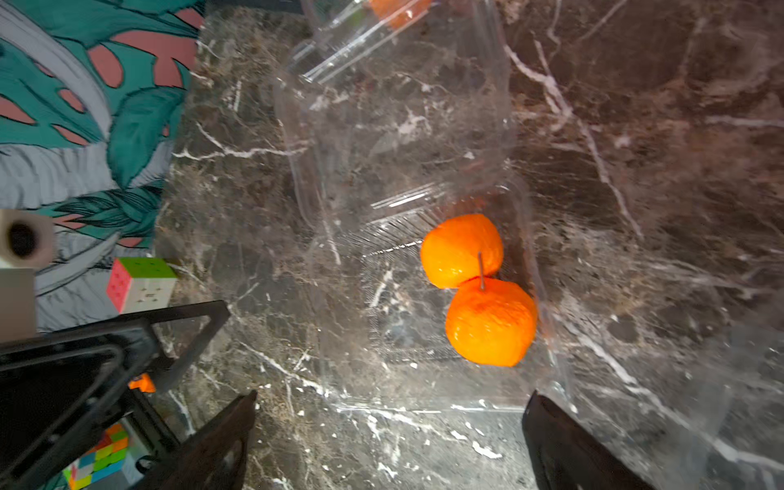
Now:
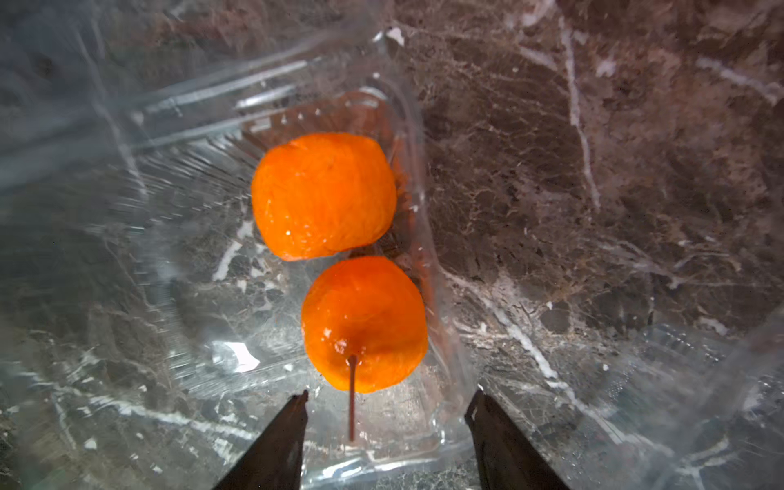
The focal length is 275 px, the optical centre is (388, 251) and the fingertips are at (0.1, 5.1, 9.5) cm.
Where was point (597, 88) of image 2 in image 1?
[618, 155]
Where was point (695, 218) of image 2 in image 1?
[750, 234]
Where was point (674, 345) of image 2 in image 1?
[768, 355]
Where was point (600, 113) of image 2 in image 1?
[625, 171]
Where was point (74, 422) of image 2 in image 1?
[294, 396]
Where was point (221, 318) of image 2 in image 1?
[373, 331]
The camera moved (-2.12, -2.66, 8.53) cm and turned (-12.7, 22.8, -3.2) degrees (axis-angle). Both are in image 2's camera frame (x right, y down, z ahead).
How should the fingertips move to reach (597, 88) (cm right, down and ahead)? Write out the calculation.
In image 1: (618, 155)
Lens distortion: small
Corrected for the turn = (618, 155) rotated by (12.7, -22.8, 3.2) degrees = (490, 118)
Disparity in x = 490 - 597 = -107 px
Pixels from centre = 490 - 388 = 102 px
Depth = (focal length × move right - pixels from centre × move ahead) / disparity = (275 × (-2.12) - 102 × 8.53) / (-107) = (-583 - 870.06) / (-107) = -1453.06 / (-107) = 13.6 cm
Right of the camera ≈ 10.4 cm
Down from the camera ≈ -7.6 cm
From the fingertips = (right, down, depth) - fingertips = (10.4, -7.6, 13.6) - (0.1, 5.1, 9.5) = (10.3, -12.7, 4.1) cm
Between the fingers? no
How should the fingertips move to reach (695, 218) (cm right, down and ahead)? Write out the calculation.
In image 1: (750, 234)
Lens distortion: small
Corrected for the turn = (750, 234) rotated by (12.7, -22.8, 3.2) degrees = (553, 198)
Disparity in x = 553 - 695 = -142 px
Pixels from centre = 553 - 388 = 165 px
Depth = (focal length × move right - pixels from centre × move ahead) / disparity = (275 × (-2.12) - 165 × 8.53) / (-142) = (-583 - 1407.45) / (-142) = -1990.45 / (-142) = 14.0 cm
Right of the camera = (x - centre x) × depth / focal length = (695 - 388) × 14.0 / 275 = 15.6 cm
Down from the camera = (y - centre y) × depth / focal length = (218 - 251) × 14.0 / 275 = -1.7 cm
From the fingertips = (right, down, depth) - fingertips = (15.6, -1.7, 14.0) - (0.1, 5.1, 9.5) = (15.5, -6.8, 4.5) cm
Between the fingers? no
